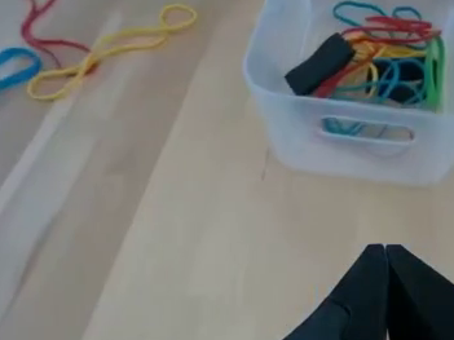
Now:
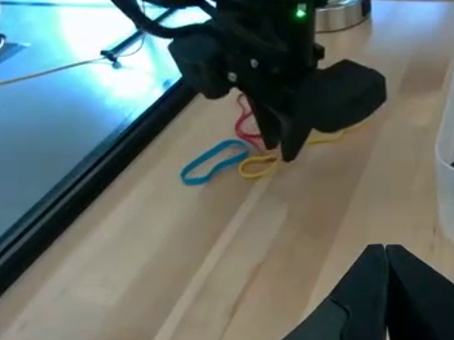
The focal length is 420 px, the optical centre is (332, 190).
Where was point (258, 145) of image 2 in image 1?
[54, 55]
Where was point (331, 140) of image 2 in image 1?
[151, 46]
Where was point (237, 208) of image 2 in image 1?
[26, 143]
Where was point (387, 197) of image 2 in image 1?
[216, 117]
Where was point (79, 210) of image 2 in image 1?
out of view
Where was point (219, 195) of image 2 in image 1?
[0, 127]
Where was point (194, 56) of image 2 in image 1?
moved
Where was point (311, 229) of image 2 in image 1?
[123, 163]
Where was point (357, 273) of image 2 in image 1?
on the gripper
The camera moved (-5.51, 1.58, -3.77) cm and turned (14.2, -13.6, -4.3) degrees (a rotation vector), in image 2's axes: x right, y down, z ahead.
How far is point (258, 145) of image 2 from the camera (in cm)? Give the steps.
Same point in image 1: (54, 55)
Lens distortion: small
With the camera's turn undone = (54, 55) rotated by (-14.2, 13.6, 4.3) degrees = (194, 158)
Shift in x = 194 - 258 = -64 px
Pixels from centre = 194 - 332 = -138 px
Depth = (focal length · move right - pixels from centre · move ahead) / shift = (420 · (-5.51) - (-138) · (-3.77)) / (-64) = (-2314.2 - 520.26) / (-64) = -2834.46 / (-64) = 44.3 cm
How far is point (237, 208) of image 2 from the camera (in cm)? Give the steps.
Same point in image 1: (26, 143)
Lens distortion: small
With the camera's turn undone = (26, 143) rotated by (-14.2, 13.6, 4.3) degrees = (159, 231)
Shift in x = 159 - 237 = -78 px
Pixels from centre = 159 - 332 = -173 px
Depth = (focal length · move right - pixels from centre · move ahead) / shift = (420 · (-5.51) - (-173) · (-3.77)) / (-78) = (-2314.2 - 652.21) / (-78) = -2966.41 / (-78) = 38.0 cm
